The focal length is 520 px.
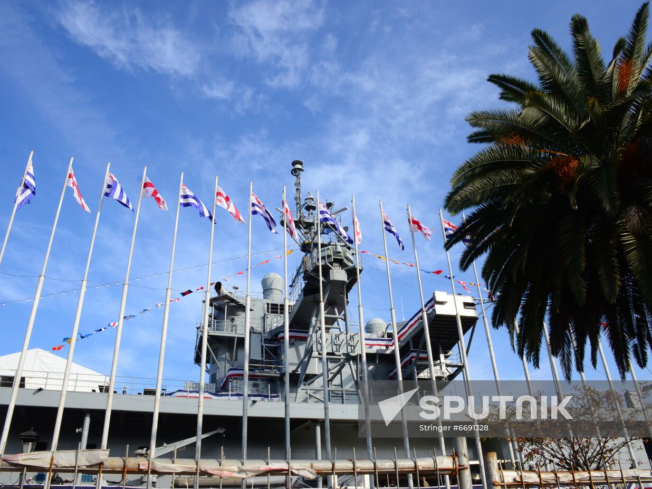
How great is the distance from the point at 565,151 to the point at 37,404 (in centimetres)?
2449

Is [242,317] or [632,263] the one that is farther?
[242,317]

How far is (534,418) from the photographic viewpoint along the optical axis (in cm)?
2094

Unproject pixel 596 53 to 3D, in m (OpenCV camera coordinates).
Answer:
(7.07, -5.00, 13.49)

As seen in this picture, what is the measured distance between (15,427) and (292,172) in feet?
83.4

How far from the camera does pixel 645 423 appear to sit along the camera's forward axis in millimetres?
21134

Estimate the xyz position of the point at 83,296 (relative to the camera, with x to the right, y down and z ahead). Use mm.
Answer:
(-9971, 2125, 21426)

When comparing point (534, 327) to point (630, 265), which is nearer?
point (630, 265)

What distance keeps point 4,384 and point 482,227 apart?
26.9 m

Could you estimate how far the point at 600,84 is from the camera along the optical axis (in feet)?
42.8

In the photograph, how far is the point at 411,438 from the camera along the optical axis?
32.3m

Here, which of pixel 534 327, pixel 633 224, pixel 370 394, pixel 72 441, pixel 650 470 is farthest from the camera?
pixel 370 394

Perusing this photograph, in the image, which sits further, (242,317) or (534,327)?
(242,317)

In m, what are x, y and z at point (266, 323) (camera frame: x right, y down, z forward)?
(-4.08, 5.44, 35.73)

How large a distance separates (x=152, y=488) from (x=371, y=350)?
55.7 feet

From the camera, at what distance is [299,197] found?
134 feet

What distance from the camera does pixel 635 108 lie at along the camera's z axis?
40.8ft

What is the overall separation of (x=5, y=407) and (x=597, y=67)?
27781mm

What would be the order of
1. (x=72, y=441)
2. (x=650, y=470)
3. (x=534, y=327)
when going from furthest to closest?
(x=72, y=441), (x=534, y=327), (x=650, y=470)

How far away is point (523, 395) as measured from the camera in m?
24.4

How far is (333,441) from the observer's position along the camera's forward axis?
31.0m

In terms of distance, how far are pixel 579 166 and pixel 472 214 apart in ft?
12.8

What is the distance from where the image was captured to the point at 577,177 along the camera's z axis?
38.1 feet
